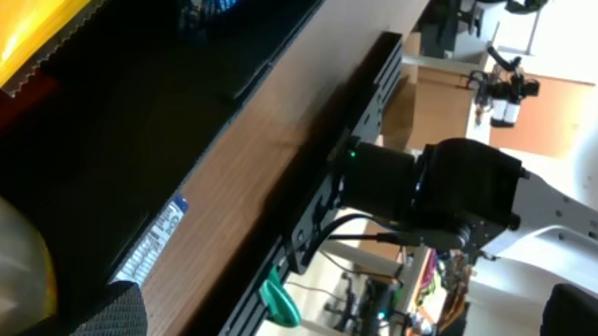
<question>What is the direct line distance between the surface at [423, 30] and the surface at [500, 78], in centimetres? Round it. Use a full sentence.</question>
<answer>In the real scene, the surface at [423, 30] and the surface at [500, 78] are separated by 144 cm, point to point.</answer>
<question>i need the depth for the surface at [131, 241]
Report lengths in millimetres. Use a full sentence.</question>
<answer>The surface at [131, 241] appears at a camera distance of 103 mm.</answer>
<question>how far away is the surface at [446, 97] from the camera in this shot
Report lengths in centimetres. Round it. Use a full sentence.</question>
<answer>Along the camera's viewing axis, the surface at [446, 97] is 280 cm out.</answer>
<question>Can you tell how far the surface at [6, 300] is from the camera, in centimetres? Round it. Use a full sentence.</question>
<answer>From where the picture was taken, the surface at [6, 300] is about 9 cm away.</answer>
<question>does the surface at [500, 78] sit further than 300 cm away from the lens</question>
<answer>Nope</answer>
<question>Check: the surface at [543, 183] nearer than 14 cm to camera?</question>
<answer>Nope</answer>
